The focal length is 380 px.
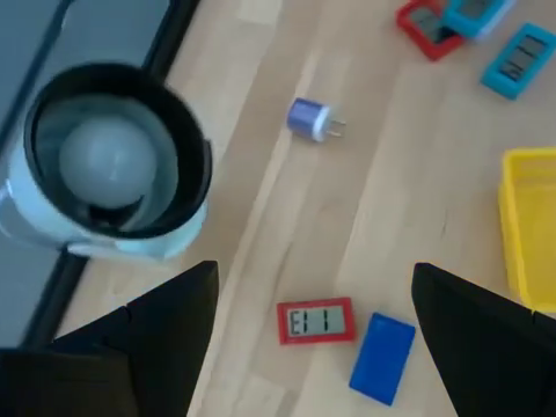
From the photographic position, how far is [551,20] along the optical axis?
34.8cm

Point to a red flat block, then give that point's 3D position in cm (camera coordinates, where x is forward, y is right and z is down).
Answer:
[317, 322], at (30.8, 3.3, 9.4)

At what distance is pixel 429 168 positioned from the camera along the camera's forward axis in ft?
1.098

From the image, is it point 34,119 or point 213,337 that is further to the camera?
point 213,337

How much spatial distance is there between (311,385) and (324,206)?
0.153m

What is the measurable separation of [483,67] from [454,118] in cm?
5.9

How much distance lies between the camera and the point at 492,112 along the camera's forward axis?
13.24 inches

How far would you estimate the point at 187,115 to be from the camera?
0.248m

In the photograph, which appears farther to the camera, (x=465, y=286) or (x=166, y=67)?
(x=166, y=67)

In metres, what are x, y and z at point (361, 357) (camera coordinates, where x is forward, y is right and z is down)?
(0.291, 0.066, 0.117)

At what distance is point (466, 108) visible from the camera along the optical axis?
342 mm

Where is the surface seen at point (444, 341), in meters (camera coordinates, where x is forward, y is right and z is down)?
(0.088, 0.039, 0.031)

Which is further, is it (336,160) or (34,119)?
(336,160)

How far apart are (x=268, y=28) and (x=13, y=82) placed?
5.516 feet

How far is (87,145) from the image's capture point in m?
0.226

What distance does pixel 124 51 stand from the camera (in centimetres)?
154.1

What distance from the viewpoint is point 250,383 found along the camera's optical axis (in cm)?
31.7

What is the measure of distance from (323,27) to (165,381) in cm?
39.8
